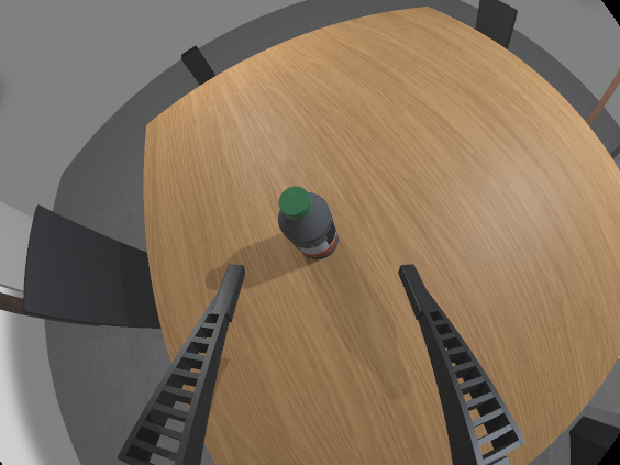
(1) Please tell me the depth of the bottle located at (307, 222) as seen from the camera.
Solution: roughly 231 mm
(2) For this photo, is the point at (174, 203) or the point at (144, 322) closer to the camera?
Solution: the point at (174, 203)
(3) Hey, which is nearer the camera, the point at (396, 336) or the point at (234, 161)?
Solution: the point at (396, 336)
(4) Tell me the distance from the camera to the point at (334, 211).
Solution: roughly 344 mm
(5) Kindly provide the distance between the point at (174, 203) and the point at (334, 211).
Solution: roughly 325 mm
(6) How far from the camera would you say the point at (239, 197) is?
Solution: roughly 390 mm
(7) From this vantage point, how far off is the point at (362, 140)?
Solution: roughly 376 mm
